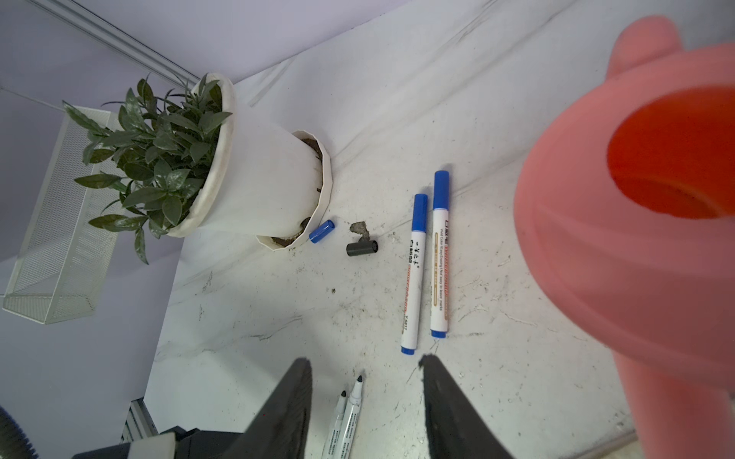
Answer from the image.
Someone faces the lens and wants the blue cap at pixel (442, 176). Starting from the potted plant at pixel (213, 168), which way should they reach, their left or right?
Left.

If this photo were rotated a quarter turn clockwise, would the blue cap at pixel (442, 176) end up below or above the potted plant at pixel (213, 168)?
Below.

